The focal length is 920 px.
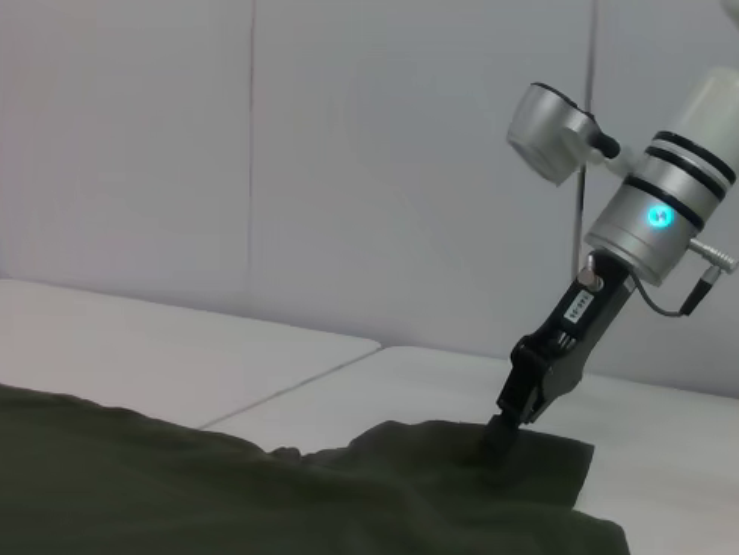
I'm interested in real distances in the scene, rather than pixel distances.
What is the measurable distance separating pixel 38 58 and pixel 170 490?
0.711 metres

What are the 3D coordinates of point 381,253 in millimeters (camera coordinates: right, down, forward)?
(12, -25, 946)

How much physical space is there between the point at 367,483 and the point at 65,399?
0.897 ft

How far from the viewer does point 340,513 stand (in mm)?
522

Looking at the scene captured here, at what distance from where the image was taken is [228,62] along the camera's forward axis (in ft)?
3.226

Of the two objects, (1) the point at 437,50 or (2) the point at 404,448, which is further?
(1) the point at 437,50

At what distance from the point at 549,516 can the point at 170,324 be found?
0.564 meters

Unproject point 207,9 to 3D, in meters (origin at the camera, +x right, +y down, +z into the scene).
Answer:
(-0.173, -0.287, 0.983)

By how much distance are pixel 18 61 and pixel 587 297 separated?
2.685 feet

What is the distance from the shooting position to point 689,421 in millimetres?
745

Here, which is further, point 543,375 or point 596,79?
point 596,79

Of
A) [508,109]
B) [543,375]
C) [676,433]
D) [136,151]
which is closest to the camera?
[543,375]

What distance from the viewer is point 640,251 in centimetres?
54.0

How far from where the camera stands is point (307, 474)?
1.834 ft

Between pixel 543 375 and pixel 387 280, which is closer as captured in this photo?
pixel 543 375

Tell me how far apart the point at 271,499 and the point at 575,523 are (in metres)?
0.173

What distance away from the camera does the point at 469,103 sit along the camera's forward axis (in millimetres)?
875

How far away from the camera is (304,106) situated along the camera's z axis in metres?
0.954

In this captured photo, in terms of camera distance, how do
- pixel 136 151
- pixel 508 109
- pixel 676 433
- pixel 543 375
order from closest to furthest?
1. pixel 543 375
2. pixel 676 433
3. pixel 508 109
4. pixel 136 151

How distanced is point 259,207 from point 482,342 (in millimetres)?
286

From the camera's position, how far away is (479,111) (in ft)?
2.859

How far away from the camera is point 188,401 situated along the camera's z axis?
735 millimetres

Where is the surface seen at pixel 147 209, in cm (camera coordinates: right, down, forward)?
(-25.6, -7.9, 106.4)
